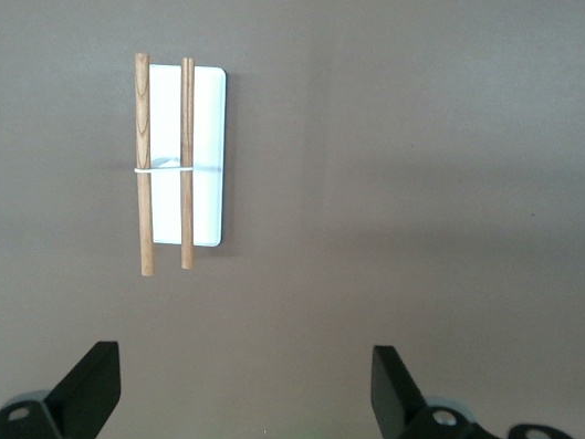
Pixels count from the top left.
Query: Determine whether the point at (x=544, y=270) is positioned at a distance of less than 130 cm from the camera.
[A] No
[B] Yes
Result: B
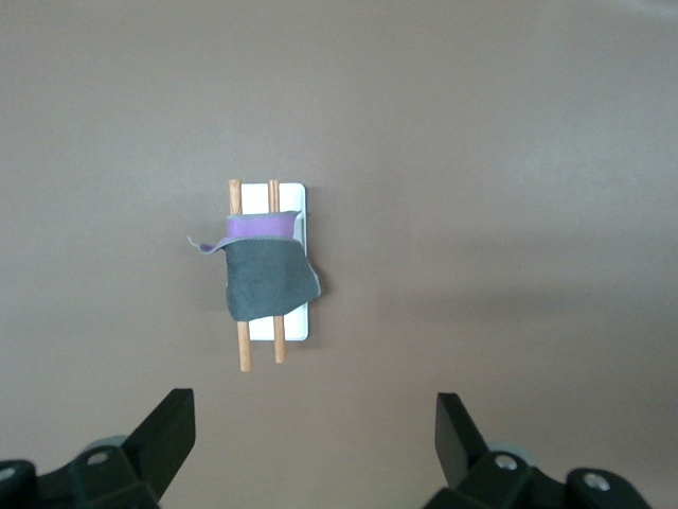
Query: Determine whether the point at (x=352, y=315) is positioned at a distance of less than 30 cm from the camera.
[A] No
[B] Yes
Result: A
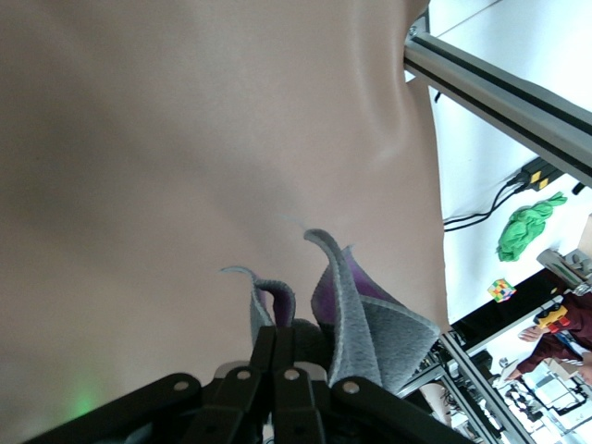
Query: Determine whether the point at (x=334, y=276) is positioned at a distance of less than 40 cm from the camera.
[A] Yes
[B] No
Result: A
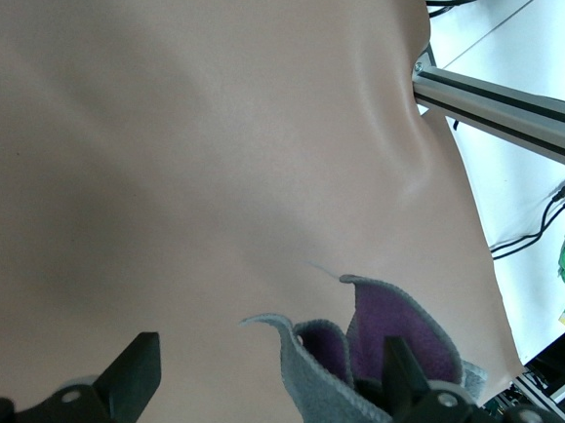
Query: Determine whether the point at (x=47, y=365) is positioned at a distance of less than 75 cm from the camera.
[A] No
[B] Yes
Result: B
